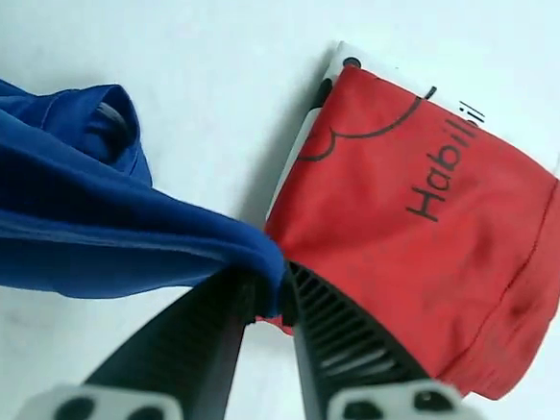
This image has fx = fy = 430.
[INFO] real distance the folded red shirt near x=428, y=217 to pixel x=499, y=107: 5.1 in
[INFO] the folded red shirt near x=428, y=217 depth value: 8.5 in
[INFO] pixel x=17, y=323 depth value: 8.1 in
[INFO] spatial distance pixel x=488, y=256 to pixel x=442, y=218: 1.3 in
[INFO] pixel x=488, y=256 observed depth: 8.7 in
